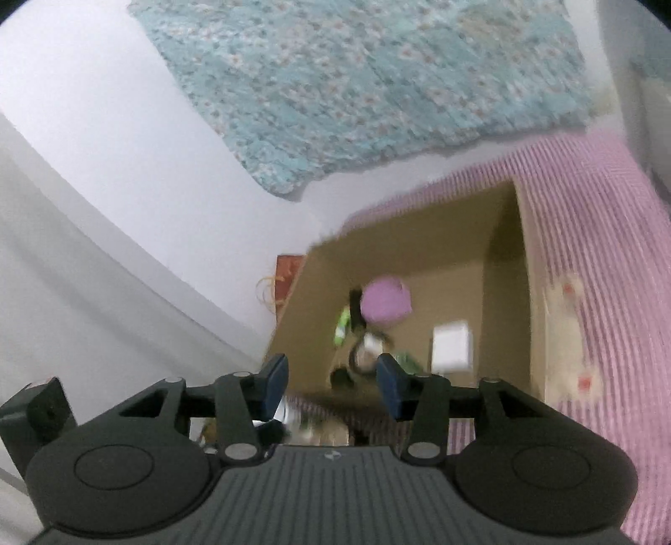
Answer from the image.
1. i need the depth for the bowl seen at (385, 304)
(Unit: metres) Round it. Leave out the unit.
0.42
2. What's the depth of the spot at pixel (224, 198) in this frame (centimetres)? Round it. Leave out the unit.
102
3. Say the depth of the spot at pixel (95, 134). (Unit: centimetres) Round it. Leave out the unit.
66
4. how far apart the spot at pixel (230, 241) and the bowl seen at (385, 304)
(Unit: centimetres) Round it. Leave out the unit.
74
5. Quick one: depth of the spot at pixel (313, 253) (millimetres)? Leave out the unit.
448
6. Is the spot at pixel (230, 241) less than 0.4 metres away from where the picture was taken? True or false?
False
